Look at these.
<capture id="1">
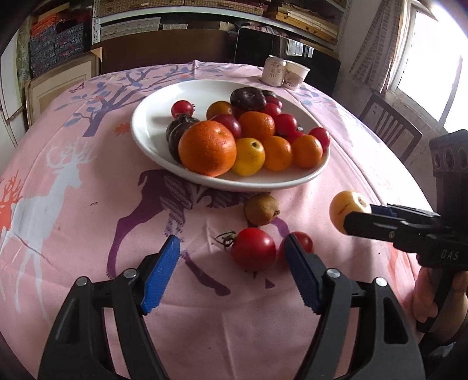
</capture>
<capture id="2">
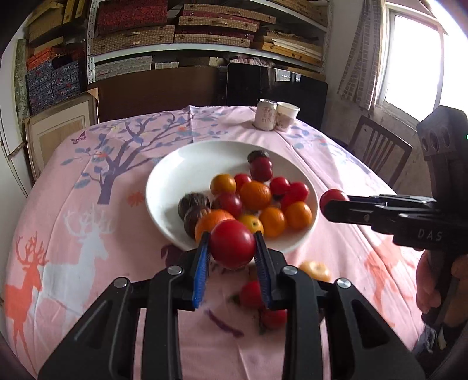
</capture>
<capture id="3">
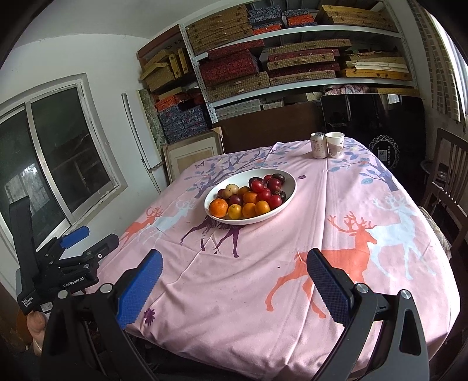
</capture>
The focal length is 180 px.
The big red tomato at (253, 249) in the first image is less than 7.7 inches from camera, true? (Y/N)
Y
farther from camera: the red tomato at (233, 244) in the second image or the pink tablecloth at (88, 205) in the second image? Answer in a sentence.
Comparing the red tomato at (233, 244) in the second image with the pink tablecloth at (88, 205) in the second image, the object at greater depth is the pink tablecloth.
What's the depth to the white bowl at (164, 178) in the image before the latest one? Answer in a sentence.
The white bowl at (164, 178) in the image before the latest one is at a depth of 10.5 inches.
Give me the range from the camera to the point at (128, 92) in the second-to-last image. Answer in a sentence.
The picture puts the point at (128, 92) in the second-to-last image at a depth of 34.5 inches.
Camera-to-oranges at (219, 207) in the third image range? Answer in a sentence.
The camera sees the oranges at (219, 207) in the third image at a depth of 16.8 inches.
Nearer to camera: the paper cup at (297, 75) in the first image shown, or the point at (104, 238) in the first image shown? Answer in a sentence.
Checking the paper cup at (297, 75) in the first image shown against the point at (104, 238) in the first image shown, the one with less depth is the point at (104, 238) in the first image shown.
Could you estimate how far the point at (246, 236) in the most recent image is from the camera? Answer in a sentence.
The distance between the lens and the point at (246, 236) in the most recent image is 15.4 inches.
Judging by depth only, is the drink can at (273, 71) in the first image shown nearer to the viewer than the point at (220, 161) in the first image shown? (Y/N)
N
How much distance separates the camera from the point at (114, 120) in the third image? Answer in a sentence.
Seen from the camera, the point at (114, 120) in the third image lies at a depth of 48.0 inches.
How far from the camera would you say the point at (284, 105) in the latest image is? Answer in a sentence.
The distance from the camera to the point at (284, 105) in the latest image is 52.0 inches.
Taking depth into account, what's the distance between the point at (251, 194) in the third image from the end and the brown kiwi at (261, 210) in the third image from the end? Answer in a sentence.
Going straight from the point at (251, 194) in the third image from the end to the brown kiwi at (261, 210) in the third image from the end covers 1.4 inches.
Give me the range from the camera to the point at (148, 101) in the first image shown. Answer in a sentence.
The camera is separated from the point at (148, 101) in the first image shown by 8.1 inches.
